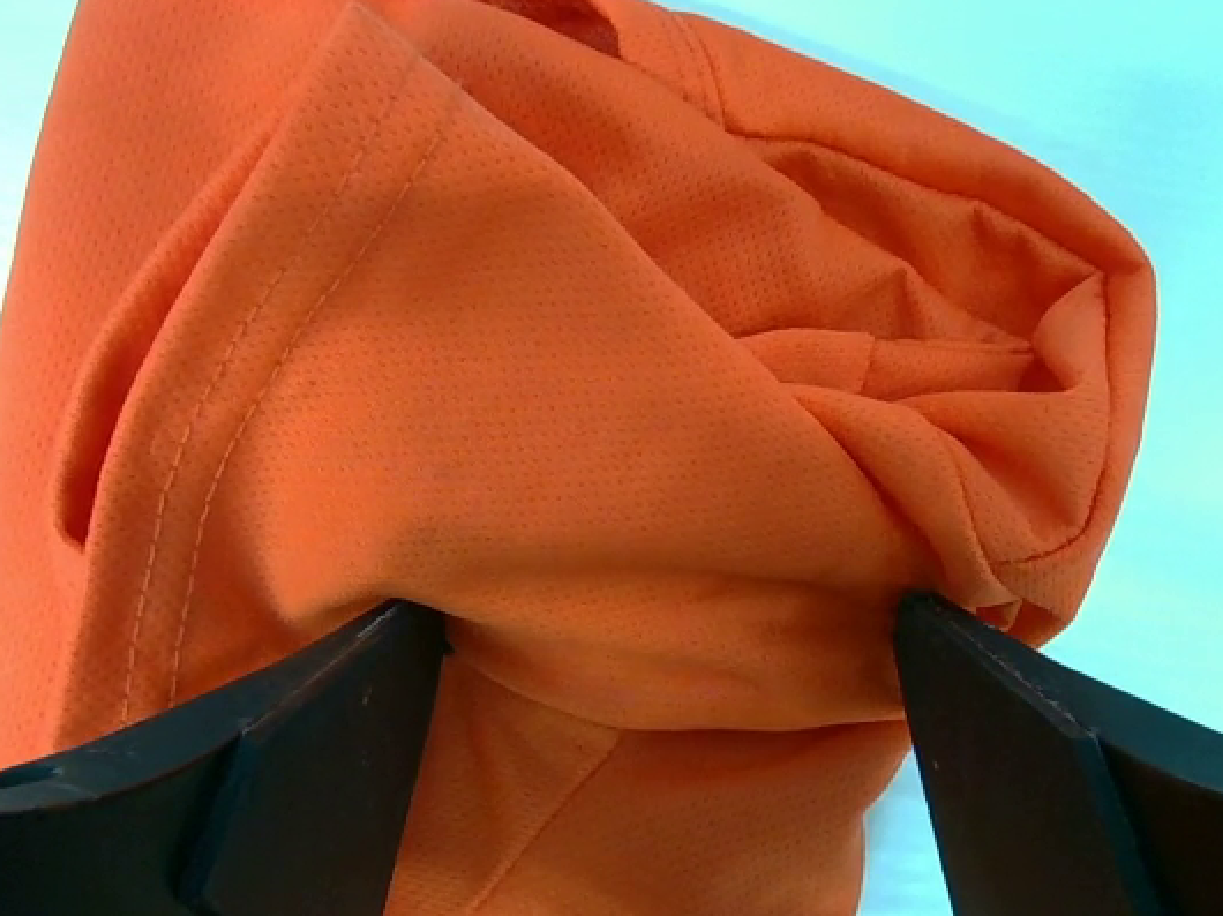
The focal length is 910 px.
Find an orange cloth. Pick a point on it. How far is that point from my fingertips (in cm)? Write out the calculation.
Where the fingertips would meet: pixel (663, 610), depth ≈ 14.9 cm
Orange cloth: pixel (464, 280), depth ≈ 12.0 cm
Forward = object depth − fingertip depth = 12.0 − 14.9 = -2.9 cm
Right of the fingertips ≈ -2.6 cm
Down from the fingertips ≈ -4.8 cm
Straight-line distance = √(forward² + right² + down²) = √((-2.9)² + (-2.6)² + (-4.8)²) = 6.2 cm
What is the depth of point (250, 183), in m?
0.11
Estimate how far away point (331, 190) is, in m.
0.12
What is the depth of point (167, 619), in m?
0.12
